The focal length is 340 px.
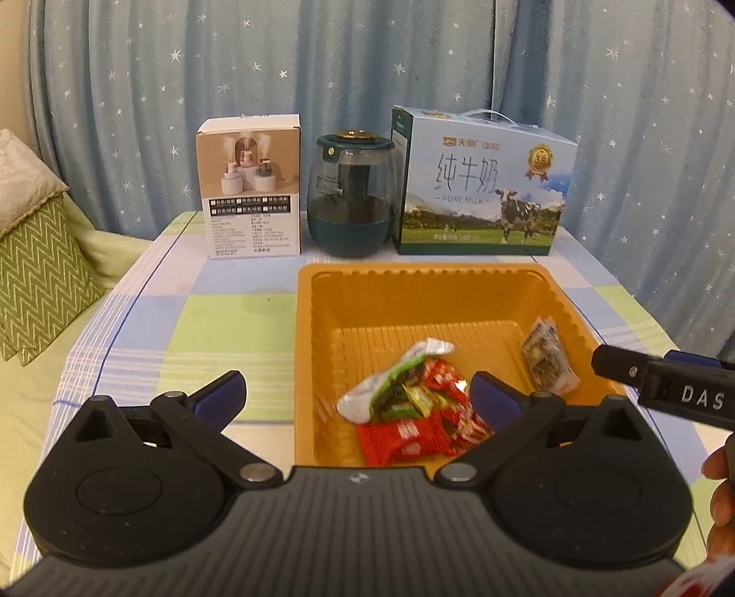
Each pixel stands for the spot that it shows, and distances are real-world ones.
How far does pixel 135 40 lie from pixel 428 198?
951mm

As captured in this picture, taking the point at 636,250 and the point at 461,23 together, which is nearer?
the point at 461,23

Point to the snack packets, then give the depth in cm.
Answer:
[413,408], 26.2 cm

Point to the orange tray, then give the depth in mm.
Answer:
(312, 348), 253 mm

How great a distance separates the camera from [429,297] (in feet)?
1.147

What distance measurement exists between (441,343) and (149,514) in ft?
0.962

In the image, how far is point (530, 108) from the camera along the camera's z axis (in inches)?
22.59

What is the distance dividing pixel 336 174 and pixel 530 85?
1.617ft

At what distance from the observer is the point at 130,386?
0.275 metres

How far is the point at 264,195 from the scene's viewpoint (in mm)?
424

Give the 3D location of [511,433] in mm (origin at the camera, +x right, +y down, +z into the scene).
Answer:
(37, 35, 72)

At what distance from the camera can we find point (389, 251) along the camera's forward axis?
505mm

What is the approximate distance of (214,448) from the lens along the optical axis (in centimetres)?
6.6

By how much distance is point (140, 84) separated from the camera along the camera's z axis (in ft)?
2.293

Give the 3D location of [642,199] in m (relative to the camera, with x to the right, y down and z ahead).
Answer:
(0.676, -0.217, 0.586)

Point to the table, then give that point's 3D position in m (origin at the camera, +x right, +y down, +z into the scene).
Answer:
(206,321), at (-0.171, 0.035, 0.359)

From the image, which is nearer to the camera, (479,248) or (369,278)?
(369,278)

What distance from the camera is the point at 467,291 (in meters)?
0.351

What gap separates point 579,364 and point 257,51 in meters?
0.807

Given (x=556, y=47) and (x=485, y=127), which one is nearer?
(x=485, y=127)
